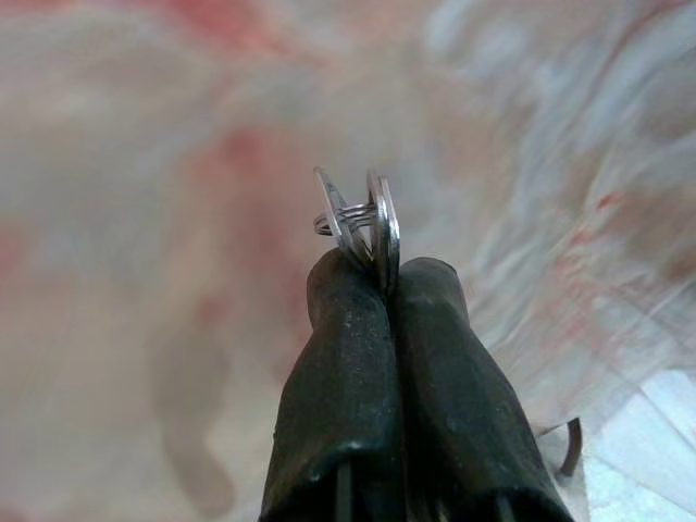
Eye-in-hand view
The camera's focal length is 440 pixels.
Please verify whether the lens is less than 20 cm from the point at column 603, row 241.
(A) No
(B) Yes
(A)
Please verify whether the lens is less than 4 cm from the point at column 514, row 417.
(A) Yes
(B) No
(B)
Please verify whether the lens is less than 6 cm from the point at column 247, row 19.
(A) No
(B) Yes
(A)
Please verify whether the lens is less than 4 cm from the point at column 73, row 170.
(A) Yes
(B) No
(B)
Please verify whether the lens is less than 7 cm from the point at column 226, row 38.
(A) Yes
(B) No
(B)
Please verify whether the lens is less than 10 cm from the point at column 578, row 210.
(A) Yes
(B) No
(B)
